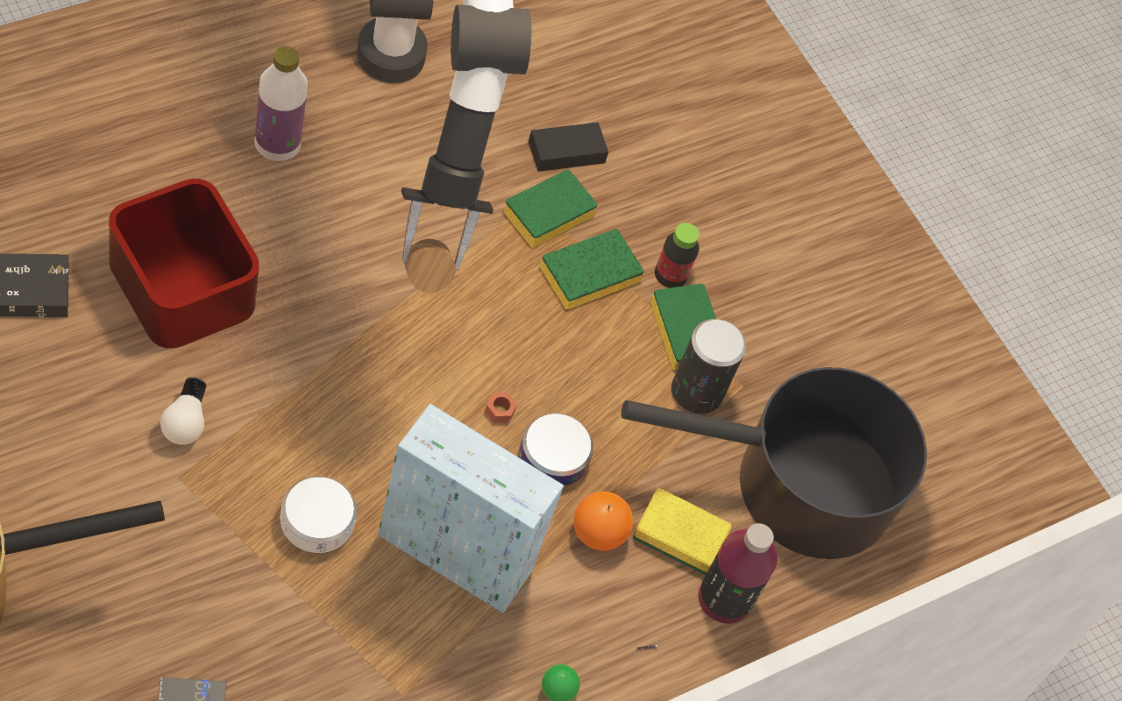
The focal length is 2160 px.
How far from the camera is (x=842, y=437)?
2.654 metres

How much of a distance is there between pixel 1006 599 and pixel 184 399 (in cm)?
96.3

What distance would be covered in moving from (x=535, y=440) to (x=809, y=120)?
0.667 meters

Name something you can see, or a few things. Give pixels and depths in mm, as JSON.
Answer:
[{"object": "can", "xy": [557, 447], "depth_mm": 2542}]

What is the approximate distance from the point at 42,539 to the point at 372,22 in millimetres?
886

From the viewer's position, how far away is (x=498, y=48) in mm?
2217

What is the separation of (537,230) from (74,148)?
23.02 inches

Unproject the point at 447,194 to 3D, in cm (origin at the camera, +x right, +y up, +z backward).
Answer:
(-12.0, 16.4, -228.5)

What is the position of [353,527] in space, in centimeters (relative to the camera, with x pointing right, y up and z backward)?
(-23.6, -20.1, -246.5)

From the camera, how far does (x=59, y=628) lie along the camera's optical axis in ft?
7.730

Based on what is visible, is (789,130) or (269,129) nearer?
(269,129)

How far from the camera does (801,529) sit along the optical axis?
2.517 m

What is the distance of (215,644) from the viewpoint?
2.378 meters

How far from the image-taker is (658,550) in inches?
99.60

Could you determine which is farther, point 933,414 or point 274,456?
point 933,414

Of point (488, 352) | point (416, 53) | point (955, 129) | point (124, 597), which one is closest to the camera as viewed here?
point (124, 597)

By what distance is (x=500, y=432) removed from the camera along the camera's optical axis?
2.579 m

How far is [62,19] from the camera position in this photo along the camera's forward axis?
2.786 meters
